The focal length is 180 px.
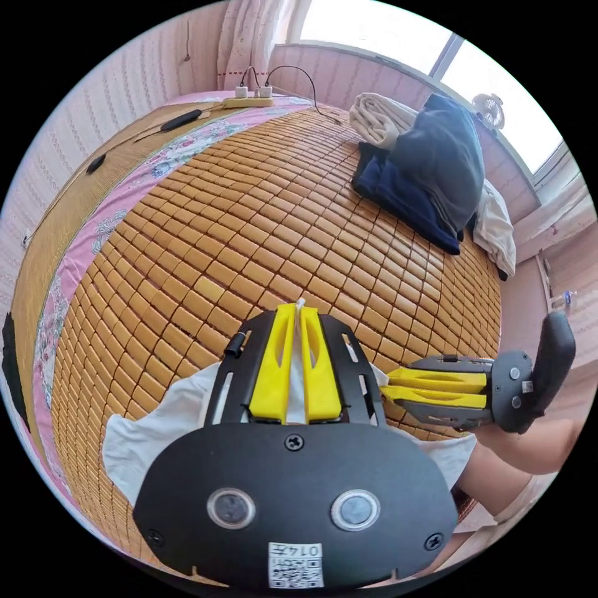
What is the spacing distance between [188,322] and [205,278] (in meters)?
0.053

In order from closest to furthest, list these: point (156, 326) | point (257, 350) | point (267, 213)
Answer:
point (257, 350), point (156, 326), point (267, 213)

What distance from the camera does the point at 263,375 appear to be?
7.3 cm

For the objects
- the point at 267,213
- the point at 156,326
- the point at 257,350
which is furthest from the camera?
the point at 267,213

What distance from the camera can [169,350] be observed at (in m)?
0.156

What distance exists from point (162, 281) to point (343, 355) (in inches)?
8.44

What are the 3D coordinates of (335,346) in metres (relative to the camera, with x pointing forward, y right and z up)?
(0.087, 0.017, -0.021)

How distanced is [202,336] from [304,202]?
0.225 meters

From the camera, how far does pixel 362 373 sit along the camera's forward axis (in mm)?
74

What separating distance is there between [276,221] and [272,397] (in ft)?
0.704

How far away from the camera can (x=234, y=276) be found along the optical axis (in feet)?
0.621

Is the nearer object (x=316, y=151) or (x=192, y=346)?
(x=192, y=346)

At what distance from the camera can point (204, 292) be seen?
0.179 m

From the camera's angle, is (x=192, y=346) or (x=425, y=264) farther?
(x=425, y=264)

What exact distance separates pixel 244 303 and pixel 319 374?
0.437 ft

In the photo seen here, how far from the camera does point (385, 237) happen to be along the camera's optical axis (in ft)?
0.798

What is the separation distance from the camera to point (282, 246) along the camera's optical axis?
20.9cm

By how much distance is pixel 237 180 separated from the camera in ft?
0.756

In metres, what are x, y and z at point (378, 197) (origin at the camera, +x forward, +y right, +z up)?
(0.253, 0.133, 0.186)

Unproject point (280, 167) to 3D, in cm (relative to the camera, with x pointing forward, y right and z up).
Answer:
(25.2, -3.6, 24.1)

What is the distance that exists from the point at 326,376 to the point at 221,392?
0.046 m

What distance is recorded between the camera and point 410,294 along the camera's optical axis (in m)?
0.223
